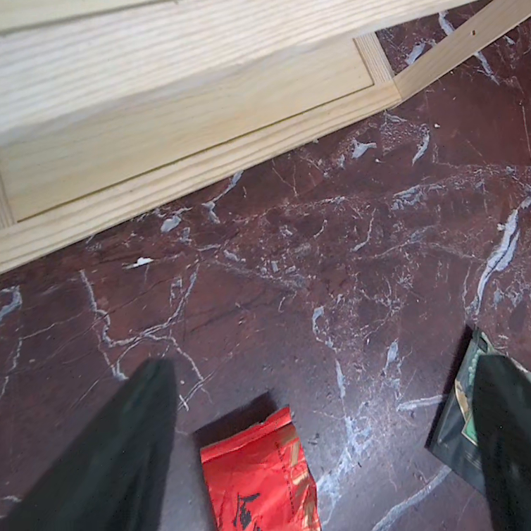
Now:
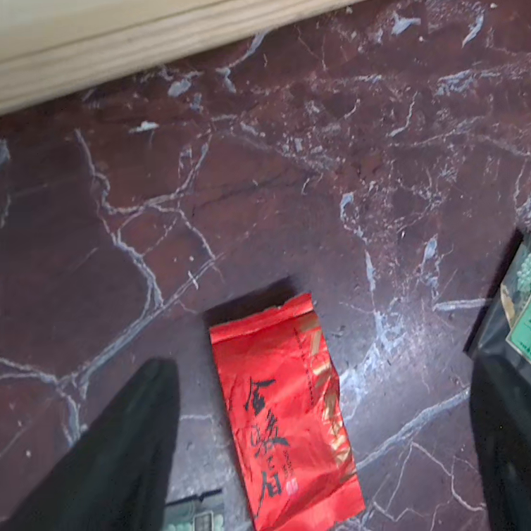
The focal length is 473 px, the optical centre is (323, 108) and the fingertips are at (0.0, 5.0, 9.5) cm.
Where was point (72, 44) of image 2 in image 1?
[81, 199]
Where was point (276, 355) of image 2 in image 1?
[260, 470]
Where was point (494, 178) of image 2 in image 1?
[445, 281]
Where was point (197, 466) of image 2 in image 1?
out of view
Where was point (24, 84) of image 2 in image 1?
[39, 237]
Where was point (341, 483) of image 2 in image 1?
out of view
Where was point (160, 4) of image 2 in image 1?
[156, 156]
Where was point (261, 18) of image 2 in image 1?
[243, 159]
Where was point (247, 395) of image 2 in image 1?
[235, 511]
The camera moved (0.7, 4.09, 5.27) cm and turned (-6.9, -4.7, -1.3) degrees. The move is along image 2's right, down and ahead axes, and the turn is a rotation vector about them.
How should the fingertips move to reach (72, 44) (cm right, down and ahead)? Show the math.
Match in image 1: (81, 199)
Lens distortion: small, but non-square pixels can throw off triangulation
Depth by eye ≈ 22.7 cm
Right of the camera ≈ -12.1 cm
Down from the camera ≈ -2.9 cm
From the fingertips = (right, down, depth) - fingertips = (-12.1, -2.9, 22.7) - (0.0, 5.0, 9.5) = (-12.1, -7.9, 13.2) cm
Is that point where the fingertips would close? no
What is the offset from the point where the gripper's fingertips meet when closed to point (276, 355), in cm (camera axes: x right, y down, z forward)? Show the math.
Match in image 1: (260, 470)
Lens distortion: small, but non-square pixels can throw off triangulation
Depth by eye ≈ 23.8 cm
Right of the camera ≈ -2.4 cm
Down from the camera ≈ 11.7 cm
From the fingertips = (right, down, depth) - fingertips = (-2.4, 11.7, 23.8) - (0.0, 5.0, 9.5) = (-2.4, 6.7, 14.3) cm
Is that point where the fingertips would close? no
